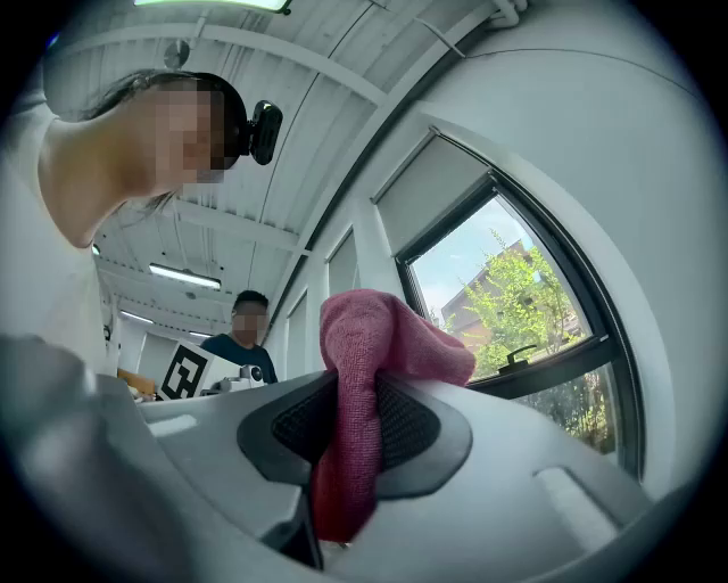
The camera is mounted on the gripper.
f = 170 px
Distance from camera: which is greater, the surface at <256, 228> or the cloth at <367, 341>?
Answer:
surface at <256, 228>
Depth ordering question: the surface at <406, 188> in front of the surface at <304, 426> relative to the camera? Write 1 for yes and 0 for no.
Answer:
0
Give the depth of the surface at <377, 182> relative to the camera. In centimetres, please.
Answer:
129.2
how far the surface at <406, 188> from the surface at <304, 426>
In centimetres, please.
Answer:
134.4
From the camera's viewpoint, is the surface at <462, 395> closer in than the surface at <443, 198>? Write 1 for yes and 0 for no.
Answer:
1
How far is the cloth at <367, 341> from the surface at <212, 214>? In centimetres, please.
Answer:
232.2
What's the range from the camera to the surface at <212, 214>? In centimetres, please.
Answer:
145.3
